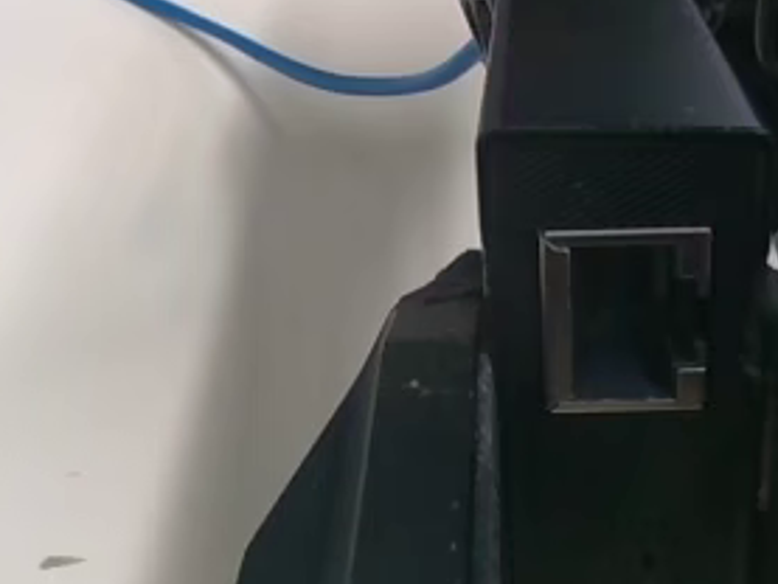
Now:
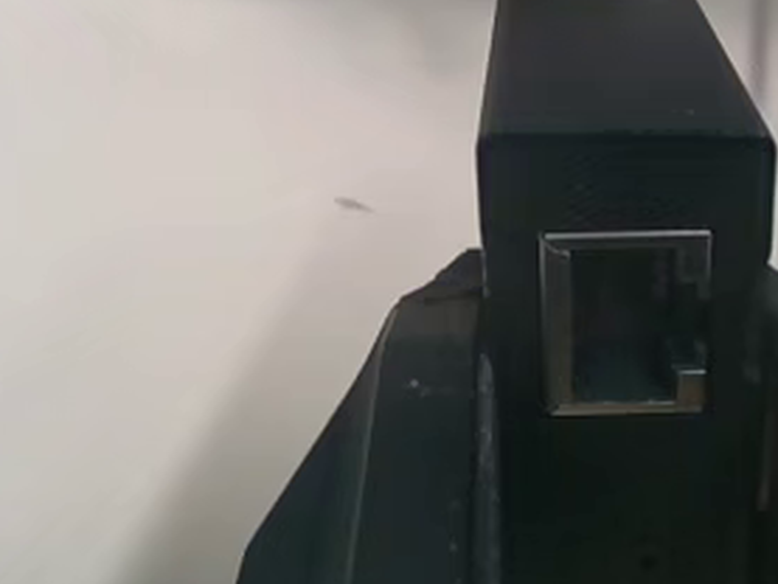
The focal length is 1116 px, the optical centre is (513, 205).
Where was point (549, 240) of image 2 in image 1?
moved
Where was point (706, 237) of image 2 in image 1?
moved
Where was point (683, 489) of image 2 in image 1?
on the gripper
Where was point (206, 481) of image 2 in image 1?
out of view
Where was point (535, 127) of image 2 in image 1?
on the gripper
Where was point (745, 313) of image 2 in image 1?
on the gripper
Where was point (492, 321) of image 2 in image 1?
on the gripper
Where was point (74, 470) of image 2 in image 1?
out of view
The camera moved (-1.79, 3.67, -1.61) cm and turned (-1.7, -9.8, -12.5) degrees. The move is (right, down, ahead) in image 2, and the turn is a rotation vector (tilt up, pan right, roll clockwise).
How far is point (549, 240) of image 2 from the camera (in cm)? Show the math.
Same point in image 1: it moved, so can't triangulate
Estimated depth ~ 7.6 cm
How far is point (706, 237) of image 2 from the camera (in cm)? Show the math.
Same point in image 1: it moved, so can't triangulate
Estimated depth ~ 7.6 cm
